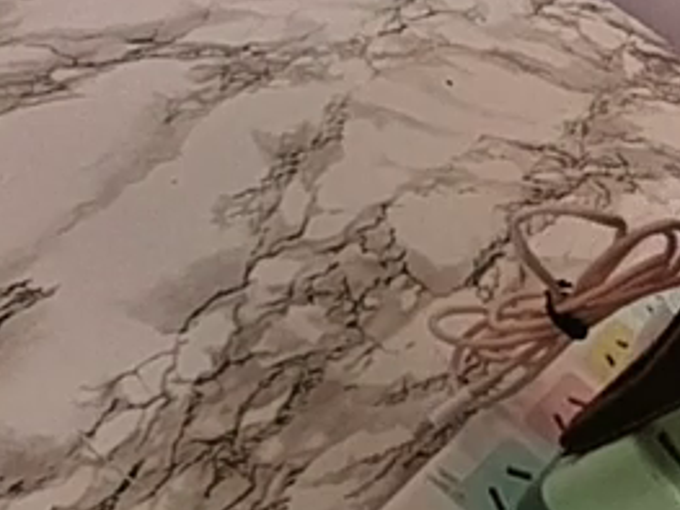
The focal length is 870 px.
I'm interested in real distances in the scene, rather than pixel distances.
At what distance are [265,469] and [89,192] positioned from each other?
13.5 centimetres

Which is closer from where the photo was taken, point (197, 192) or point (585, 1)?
point (197, 192)

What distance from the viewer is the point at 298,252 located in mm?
334

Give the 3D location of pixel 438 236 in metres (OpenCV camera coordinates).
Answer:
(0.041, -0.008, 0.367)

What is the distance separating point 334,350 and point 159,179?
0.104 meters

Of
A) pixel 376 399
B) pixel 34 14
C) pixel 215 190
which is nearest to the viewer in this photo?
pixel 376 399

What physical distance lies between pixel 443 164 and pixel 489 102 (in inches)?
3.23

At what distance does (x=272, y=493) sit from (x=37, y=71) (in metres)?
0.231

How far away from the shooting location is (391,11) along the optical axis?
1.734ft

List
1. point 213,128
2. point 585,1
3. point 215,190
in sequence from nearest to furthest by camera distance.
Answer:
1. point 215,190
2. point 213,128
3. point 585,1

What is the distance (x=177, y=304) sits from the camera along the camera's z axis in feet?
0.971

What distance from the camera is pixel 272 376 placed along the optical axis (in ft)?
0.930

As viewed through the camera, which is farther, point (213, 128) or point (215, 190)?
point (213, 128)

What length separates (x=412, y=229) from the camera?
365 mm

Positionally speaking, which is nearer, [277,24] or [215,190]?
[215,190]

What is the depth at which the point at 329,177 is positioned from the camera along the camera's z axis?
376 millimetres

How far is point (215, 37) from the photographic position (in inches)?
17.40

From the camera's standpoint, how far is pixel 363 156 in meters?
0.394

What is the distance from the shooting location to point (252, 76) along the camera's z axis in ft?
1.382

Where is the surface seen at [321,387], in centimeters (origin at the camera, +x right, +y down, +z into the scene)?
(-0.6, 4.3, 28.6)

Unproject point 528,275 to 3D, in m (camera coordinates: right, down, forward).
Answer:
(0.080, 0.008, 0.365)

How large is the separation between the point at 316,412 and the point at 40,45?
23.4 cm

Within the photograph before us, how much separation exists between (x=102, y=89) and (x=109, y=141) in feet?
0.128
